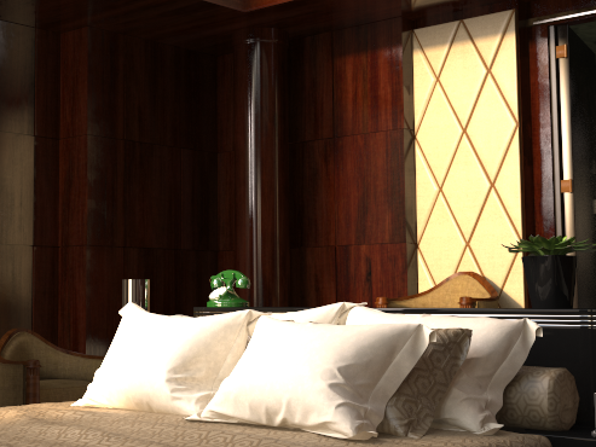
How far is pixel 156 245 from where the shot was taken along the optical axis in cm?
616

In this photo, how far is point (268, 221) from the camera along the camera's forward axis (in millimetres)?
5920

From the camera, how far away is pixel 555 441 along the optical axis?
8.66 feet

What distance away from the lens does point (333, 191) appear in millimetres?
6053

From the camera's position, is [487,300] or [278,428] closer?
[278,428]

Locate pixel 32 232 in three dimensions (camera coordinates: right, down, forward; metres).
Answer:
(-1.45, 0.05, 5.75)

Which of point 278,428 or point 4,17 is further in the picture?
point 4,17

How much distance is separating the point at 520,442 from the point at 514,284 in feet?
9.92

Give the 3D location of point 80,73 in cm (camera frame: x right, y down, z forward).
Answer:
(-121, -84, 585)

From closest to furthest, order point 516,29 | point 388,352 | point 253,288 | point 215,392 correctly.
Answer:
1. point 388,352
2. point 215,392
3. point 516,29
4. point 253,288

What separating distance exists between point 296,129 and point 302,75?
1.04ft

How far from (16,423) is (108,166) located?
342cm

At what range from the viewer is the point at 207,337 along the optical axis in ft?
9.21

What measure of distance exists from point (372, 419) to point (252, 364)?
328 millimetres

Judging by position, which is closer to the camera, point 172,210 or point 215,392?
point 215,392

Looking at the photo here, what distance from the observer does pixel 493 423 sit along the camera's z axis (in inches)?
102

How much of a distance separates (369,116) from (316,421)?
12.0 ft

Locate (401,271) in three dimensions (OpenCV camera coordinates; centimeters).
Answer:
(54, 25, 575)

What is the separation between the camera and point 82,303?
5742 millimetres

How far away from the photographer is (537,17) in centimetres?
556

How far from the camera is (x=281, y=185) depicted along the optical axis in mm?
5975

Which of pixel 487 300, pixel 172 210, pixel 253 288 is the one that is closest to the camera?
pixel 487 300

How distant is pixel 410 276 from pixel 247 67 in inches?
57.6
